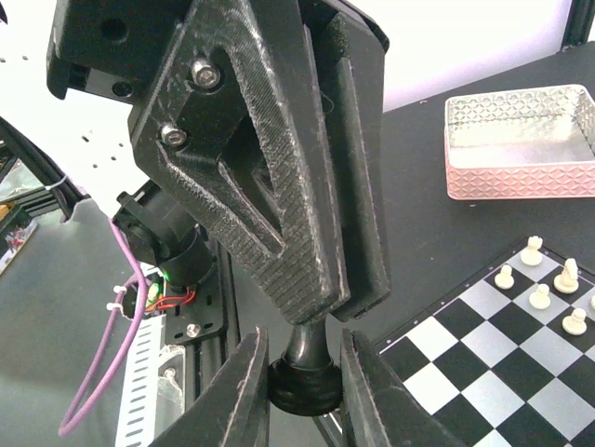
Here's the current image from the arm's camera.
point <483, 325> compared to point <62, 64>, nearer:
point <62, 64>
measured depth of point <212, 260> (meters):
0.46
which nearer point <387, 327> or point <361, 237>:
point <361, 237>
